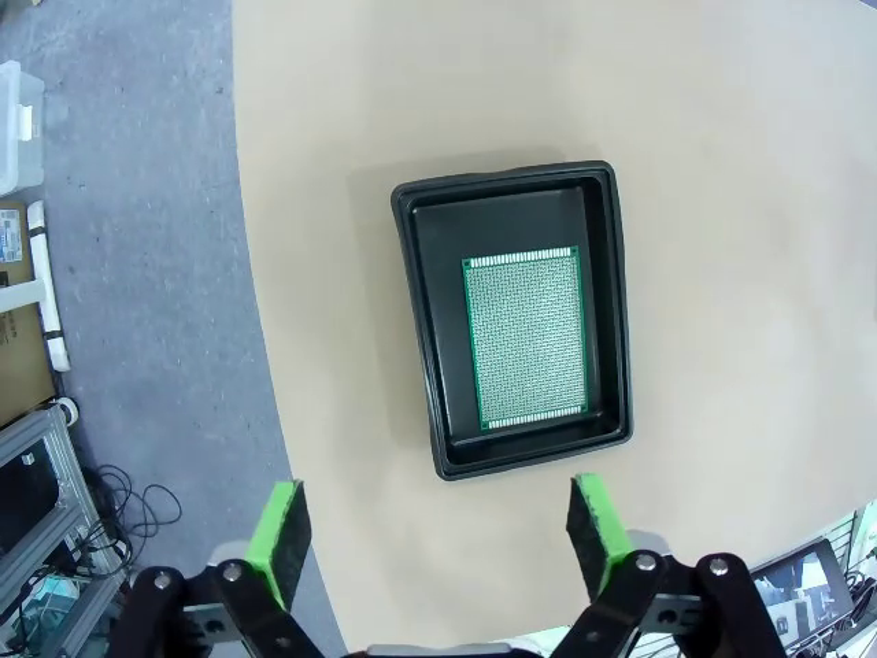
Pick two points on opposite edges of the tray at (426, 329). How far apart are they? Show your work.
Physical span ≈ 13.4 cm
Edges: (416, 334), (625, 299)
Span in pixels = √((625 - 416)² + (334 - 299)²) = 212 px
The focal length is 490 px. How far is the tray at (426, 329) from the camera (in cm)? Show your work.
Depth = focal length · physical span / span in pixels = 490 · 13.4 / 212 = 31.0 cm
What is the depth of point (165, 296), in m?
1.13
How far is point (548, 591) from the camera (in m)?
0.38
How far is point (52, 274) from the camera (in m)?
1.07
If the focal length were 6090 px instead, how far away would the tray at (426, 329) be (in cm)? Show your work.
Depth = focal length · physical span / span in pixels = 6090 · 13.4 / 212 = 384.9 cm
